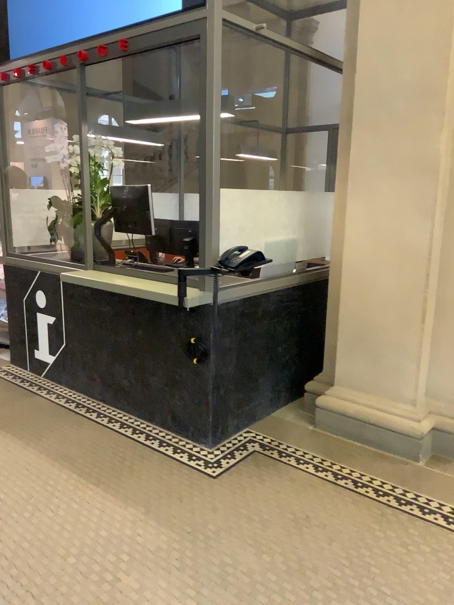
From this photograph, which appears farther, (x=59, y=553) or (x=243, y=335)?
(x=243, y=335)

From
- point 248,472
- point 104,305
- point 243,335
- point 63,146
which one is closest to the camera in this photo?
point 248,472

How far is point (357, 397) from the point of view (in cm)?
327

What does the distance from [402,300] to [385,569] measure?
1491 millimetres

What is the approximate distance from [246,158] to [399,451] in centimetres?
223

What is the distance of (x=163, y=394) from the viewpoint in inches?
131

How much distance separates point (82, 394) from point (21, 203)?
1.81 meters

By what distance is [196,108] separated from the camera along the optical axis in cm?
327

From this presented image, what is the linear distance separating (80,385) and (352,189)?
97.5 inches

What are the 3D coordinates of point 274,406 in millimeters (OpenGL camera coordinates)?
(336, -767, -3648)

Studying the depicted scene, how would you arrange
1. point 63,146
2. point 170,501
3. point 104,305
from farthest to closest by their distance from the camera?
point 63,146
point 104,305
point 170,501

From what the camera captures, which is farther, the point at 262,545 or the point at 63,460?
the point at 63,460

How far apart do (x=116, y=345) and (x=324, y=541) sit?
6.38ft

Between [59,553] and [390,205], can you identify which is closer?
[59,553]

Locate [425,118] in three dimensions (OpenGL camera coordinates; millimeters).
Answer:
(1086, 1004, -2768)

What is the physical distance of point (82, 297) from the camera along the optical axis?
377cm

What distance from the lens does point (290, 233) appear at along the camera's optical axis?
3578mm

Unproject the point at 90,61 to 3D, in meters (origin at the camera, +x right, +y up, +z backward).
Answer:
(-0.91, 1.58, -3.31)

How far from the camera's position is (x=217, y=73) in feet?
8.96

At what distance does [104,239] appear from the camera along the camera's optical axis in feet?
13.6

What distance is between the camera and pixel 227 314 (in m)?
3.10

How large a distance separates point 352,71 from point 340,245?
1.07 m

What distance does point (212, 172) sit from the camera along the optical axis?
283 cm
